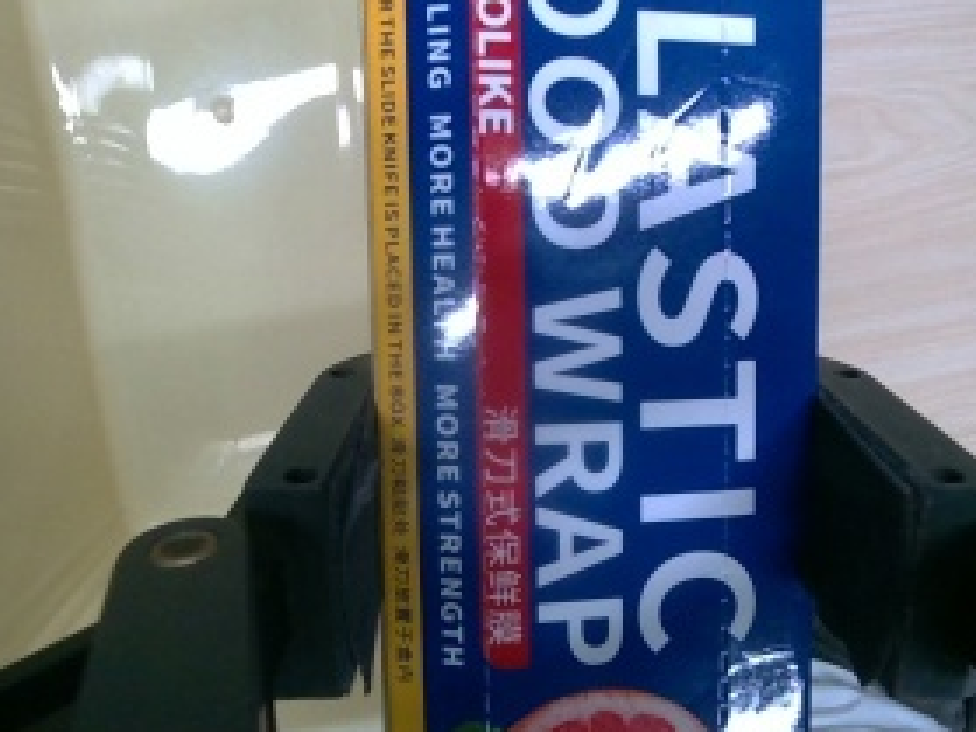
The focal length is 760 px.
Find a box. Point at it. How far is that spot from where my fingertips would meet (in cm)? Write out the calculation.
Where the fingertips would meet: at (579, 404), depth ≈ 11.2 cm
Box: at (596, 71), depth ≈ 8.3 cm
Ahead = object depth − fingertip depth = 8.3 − 11.2 = -2.9 cm
Right of the fingertips ≈ -0.1 cm
Down from the fingertips ≈ -3.8 cm
Straight-line distance = √(ahead² + right² + down²) = √((-2.9)² + (-0.1)² + (-3.8)²) = 4.8 cm
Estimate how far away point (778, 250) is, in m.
0.087
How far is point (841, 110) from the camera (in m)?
0.376
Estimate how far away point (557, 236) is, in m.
0.084
